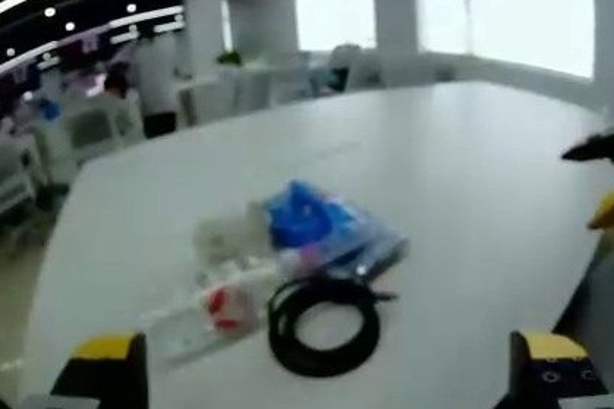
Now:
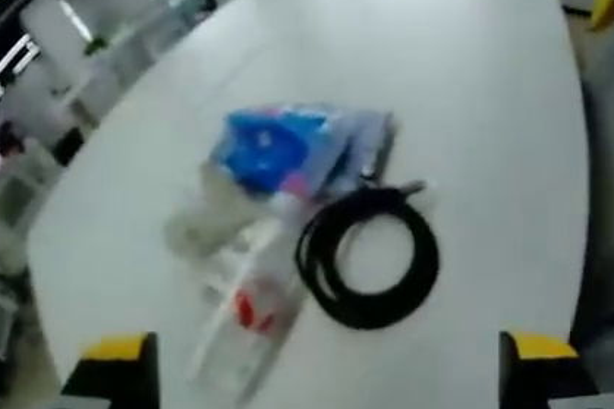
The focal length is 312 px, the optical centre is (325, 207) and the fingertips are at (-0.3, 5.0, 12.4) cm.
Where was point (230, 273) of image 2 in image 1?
[224, 275]
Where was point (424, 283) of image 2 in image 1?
[348, 363]
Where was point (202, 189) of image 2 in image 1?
[245, 219]
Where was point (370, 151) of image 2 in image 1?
[372, 258]
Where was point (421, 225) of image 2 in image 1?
[374, 325]
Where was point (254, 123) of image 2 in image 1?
[306, 197]
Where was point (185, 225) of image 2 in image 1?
[215, 231]
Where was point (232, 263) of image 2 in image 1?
[230, 271]
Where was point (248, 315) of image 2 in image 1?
[216, 308]
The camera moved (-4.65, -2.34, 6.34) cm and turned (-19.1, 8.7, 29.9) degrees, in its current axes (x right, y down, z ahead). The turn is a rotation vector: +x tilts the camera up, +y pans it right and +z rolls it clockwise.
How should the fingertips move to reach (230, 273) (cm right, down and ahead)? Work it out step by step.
Match in image 1: (224, 275)
Lens distortion: too large to triangulate
Depth by eye ≈ 21.6 cm
Right of the camera ≈ -6.9 cm
Down from the camera ≈ 4.8 cm
From the fingertips = (right, down, depth) − fingertips = (-6.9, 4.8, 21.6) − (-0.3, 5.0, 12.4) = (-6.6, -0.2, 9.2) cm
Between the fingers? no
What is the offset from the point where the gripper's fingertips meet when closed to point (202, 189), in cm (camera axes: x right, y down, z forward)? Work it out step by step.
Match in image 1: (245, 219)
Lens distortion: too large to triangulate
Depth by eye ≈ 25.5 cm
Right of the camera ≈ -10.6 cm
Down from the camera ≈ -1.5 cm
From the fingertips = (right, down, depth) − fingertips = (-10.6, -1.5, 25.5) − (-0.3, 5.0, 12.4) = (-10.3, -6.5, 13.1) cm
Between the fingers? no
